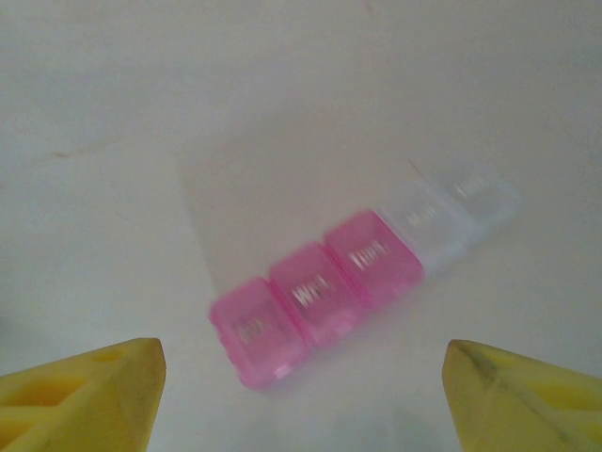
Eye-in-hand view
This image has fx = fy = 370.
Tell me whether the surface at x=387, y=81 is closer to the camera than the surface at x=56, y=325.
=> no
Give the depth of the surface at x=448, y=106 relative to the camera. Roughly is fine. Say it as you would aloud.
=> two hundred twenty-six millimetres
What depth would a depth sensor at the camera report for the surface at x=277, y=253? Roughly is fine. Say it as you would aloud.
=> one hundred eighty-six millimetres
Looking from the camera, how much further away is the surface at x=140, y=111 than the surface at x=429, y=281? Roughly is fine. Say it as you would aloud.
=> eighty-six millimetres
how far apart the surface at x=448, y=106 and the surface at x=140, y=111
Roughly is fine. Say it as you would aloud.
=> two hundred four millimetres
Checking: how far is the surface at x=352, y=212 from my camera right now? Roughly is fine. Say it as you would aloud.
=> one hundred ninety-four millimetres
